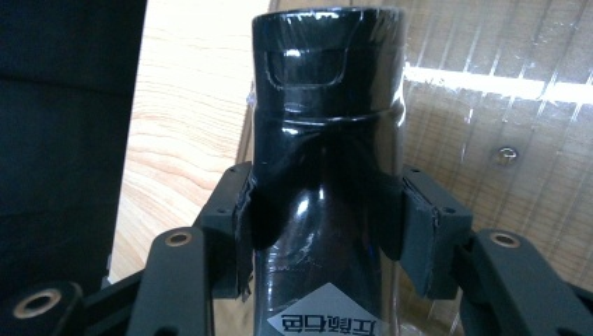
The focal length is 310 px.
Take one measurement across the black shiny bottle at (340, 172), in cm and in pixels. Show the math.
True size ~ 4.0 cm
Edge pixels: (252, 172), (399, 172)
Apparent size = 399 - 252 = 147 px
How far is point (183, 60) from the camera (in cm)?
24.8
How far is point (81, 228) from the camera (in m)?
1.01
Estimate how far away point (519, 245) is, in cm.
6.3
